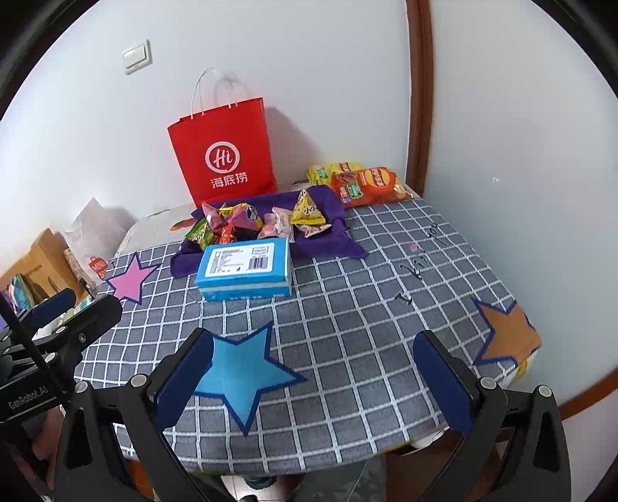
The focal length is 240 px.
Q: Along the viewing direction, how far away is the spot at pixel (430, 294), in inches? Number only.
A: 14.1
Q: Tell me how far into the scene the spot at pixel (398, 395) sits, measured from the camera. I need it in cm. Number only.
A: 25.6
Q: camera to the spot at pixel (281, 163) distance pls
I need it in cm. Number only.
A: 66.5
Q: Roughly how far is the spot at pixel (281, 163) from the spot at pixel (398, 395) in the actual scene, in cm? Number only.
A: 65.4
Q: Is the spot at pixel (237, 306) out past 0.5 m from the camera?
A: no
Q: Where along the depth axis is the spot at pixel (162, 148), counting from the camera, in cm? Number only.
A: 53.2
